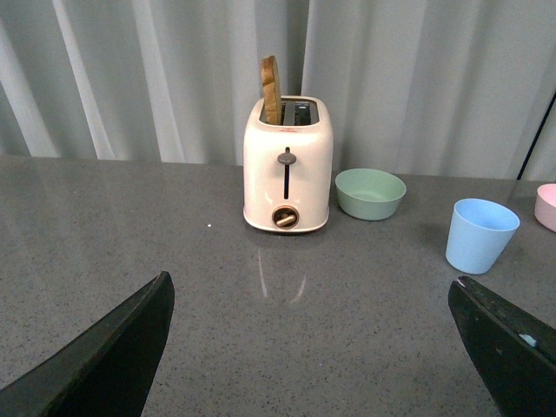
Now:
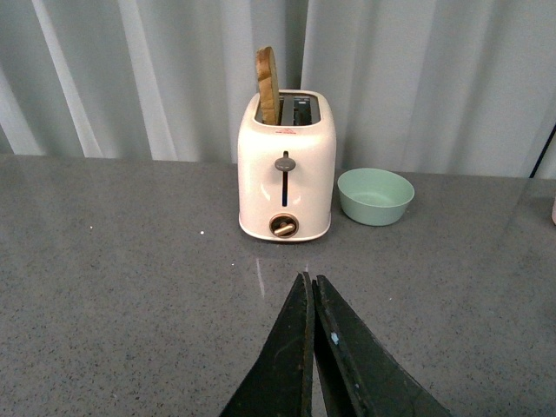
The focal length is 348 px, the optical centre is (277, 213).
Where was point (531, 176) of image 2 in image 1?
[518, 178]
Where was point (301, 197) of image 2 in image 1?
[302, 190]
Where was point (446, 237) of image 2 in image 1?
[436, 230]
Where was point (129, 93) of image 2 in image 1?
[142, 98]
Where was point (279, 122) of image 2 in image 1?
[281, 123]
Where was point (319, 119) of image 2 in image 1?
[318, 120]
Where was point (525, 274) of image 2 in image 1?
[507, 263]
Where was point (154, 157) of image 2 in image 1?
[163, 159]
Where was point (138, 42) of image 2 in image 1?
[152, 51]
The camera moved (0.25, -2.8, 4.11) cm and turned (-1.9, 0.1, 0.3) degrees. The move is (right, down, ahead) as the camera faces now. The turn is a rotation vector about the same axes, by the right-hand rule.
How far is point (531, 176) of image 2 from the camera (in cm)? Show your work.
In image 1: (518, 178)
Lens distortion: small
Corrected for the turn = (518, 178) rotated by (1.9, -0.1, -0.3) degrees = (518, 165)
Shift in x = 518 - 531 = -13 px
Pixels from centre = 518 - 277 = 241 px
Depth = (focal length * move right - pixels from centre * move ahead) / shift = (348 * 0.25 - 241 * 4.11) / (-13) = (87 - 990.51) / (-13) = -903.51 / (-13) = 69.5 cm
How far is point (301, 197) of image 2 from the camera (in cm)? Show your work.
In image 1: (302, 190)
Lens distortion: small
Corrected for the turn = (302, 190) rotated by (1.9, -0.1, -0.3) degrees = (301, 178)
Shift in y = 178 - 197 = -19 px
Pixels from centre = 178 - 213 = -35 px
Depth = (focal length * move down - pixels from centre * move ahead) / shift = (348 * (-2.8) - (-35) * 4.11) / (-19) = (-974.4 - (-143.85)) / (-19) = -830.55 / (-19) = 43.7 cm
